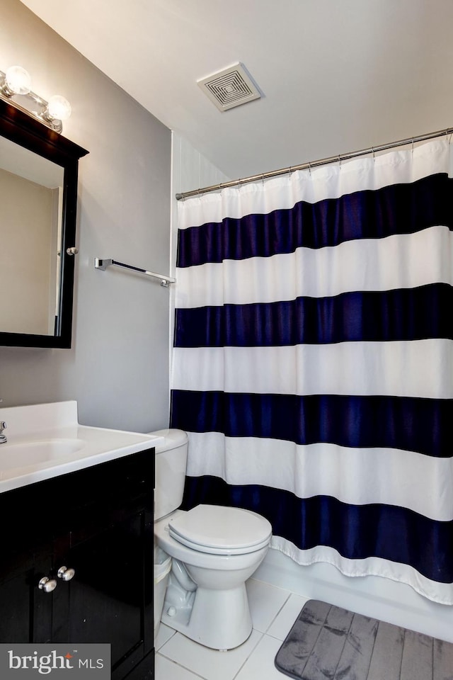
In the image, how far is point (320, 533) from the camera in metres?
1.68

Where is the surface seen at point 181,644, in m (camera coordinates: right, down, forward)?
(-0.18, 1.20, 1.48)

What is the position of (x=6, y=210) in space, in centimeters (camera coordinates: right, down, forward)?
(-73, -43, 124)

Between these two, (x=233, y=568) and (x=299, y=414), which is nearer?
(x=233, y=568)

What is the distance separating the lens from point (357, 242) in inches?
64.3

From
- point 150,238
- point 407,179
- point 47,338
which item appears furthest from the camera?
point 150,238

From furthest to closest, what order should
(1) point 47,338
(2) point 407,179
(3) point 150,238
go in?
(3) point 150,238 > (2) point 407,179 > (1) point 47,338

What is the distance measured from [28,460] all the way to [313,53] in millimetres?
1875

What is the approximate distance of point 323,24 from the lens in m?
1.42

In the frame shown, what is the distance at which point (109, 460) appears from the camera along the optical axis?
3.43 feet

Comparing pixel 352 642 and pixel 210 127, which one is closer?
pixel 352 642

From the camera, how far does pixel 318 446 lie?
169 cm

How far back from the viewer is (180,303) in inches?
81.6

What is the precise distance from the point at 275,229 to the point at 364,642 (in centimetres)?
180

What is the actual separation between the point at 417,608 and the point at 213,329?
4.92ft

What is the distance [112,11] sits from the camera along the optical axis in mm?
1383

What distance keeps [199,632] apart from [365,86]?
2457 mm

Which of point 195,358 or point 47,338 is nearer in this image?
point 47,338

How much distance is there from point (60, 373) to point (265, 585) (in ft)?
4.65

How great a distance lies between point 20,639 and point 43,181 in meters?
1.33

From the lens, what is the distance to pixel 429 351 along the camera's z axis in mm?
1467

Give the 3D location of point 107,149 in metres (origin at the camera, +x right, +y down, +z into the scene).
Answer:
(-0.53, -0.85, 1.68)

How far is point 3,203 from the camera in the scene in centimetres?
123
